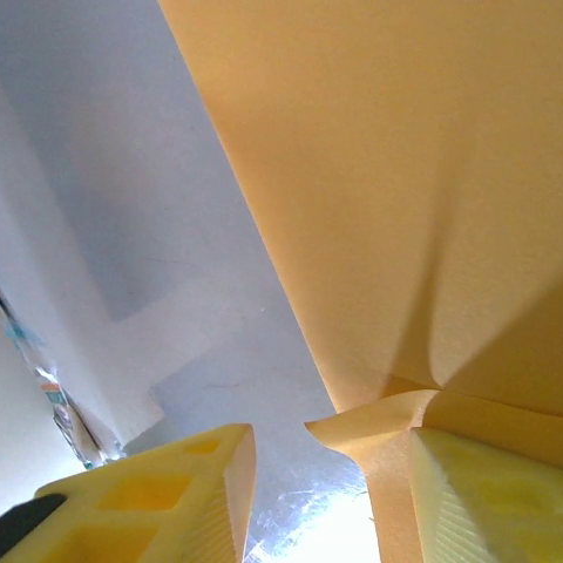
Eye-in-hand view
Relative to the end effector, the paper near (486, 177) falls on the right.
